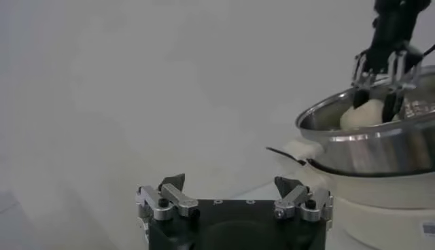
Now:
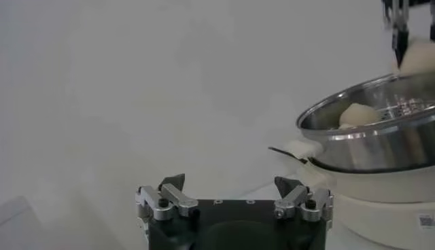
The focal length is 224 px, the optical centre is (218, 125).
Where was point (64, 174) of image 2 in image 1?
[56, 169]
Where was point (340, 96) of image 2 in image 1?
[341, 96]
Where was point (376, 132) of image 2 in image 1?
[379, 134]
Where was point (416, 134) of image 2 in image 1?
[421, 138]
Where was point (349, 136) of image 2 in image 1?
[350, 138]
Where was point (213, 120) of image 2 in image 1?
[210, 118]
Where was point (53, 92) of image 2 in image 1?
[47, 85]
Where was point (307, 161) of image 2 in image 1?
[306, 162]
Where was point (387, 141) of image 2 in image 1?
[390, 144]
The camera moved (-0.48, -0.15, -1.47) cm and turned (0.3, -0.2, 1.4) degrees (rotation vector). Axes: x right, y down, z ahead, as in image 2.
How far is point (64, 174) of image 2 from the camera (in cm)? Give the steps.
In image 1: (56, 169)
Lens distortion: small
Corrected for the turn = (56, 169) rotated by (-0.3, 0.2, -1.4) degrees = (58, 174)
Disparity in x = 58 − 64 = -6 px, too small to triangulate
Depth ≈ 61.2 cm
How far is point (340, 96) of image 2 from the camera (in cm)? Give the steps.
In image 1: (341, 96)
Lens distortion: small
Corrected for the turn = (341, 96) rotated by (-0.3, 0.2, -1.4) degrees = (341, 94)
Disparity in y = 94 − 96 = -2 px, too small to triangulate
Depth ≈ 52.3 cm
